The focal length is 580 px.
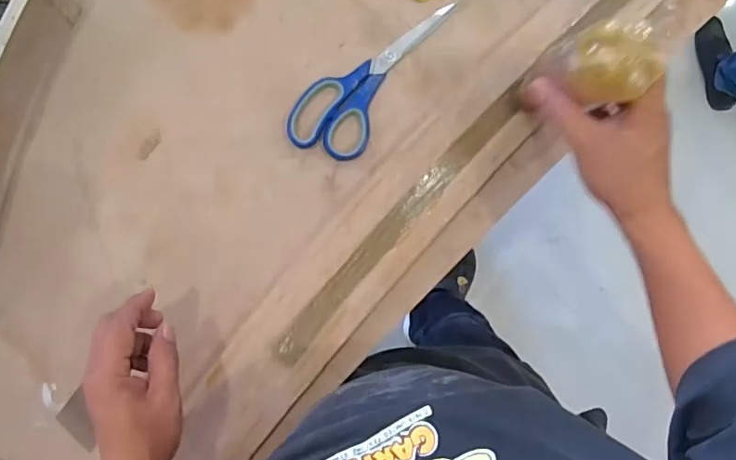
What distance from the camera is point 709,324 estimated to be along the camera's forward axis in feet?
1.15

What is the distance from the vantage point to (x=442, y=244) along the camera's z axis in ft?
1.73

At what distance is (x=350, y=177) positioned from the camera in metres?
0.52

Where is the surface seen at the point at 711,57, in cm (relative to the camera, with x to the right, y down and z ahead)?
(92.2, -52.7, 135.0)

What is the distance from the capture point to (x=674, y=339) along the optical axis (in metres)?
0.36

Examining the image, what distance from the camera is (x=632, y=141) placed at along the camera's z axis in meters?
0.37

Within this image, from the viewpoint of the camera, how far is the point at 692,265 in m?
0.36

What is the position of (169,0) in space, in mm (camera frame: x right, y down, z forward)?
(-208, -232, 521)

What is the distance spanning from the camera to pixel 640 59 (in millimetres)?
323

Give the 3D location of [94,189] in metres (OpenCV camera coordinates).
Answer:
(-0.266, -0.047, 0.509)

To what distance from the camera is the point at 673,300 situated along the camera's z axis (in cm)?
36.6

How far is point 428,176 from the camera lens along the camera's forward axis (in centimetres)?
50.5
